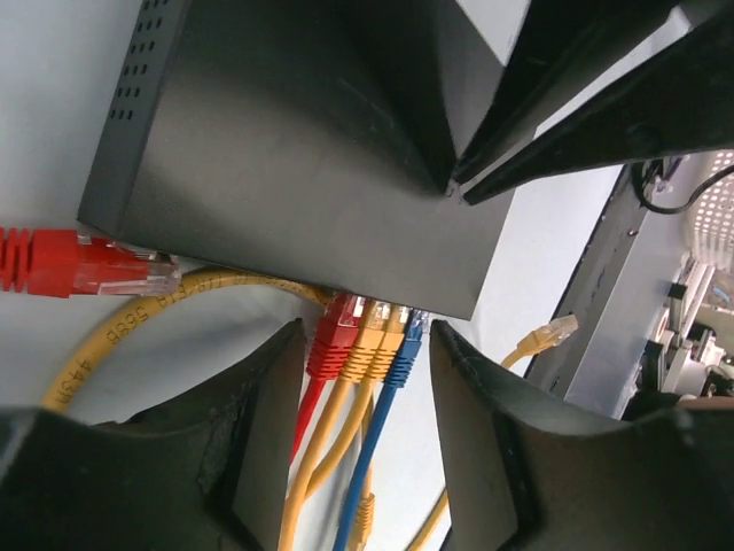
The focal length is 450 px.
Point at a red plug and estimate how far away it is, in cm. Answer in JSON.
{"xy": [52, 263], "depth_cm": 9.4}
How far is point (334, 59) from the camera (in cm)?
11.8
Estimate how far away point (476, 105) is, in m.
0.17
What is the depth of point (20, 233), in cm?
9.6
